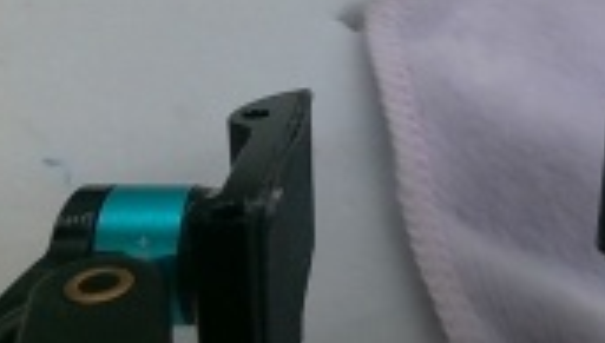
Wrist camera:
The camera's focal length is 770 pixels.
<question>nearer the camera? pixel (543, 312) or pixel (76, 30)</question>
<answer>pixel (543, 312)</answer>
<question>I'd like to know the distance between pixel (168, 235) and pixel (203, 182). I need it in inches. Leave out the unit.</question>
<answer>2.0</answer>
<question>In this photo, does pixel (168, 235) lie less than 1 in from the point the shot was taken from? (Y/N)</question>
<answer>N</answer>
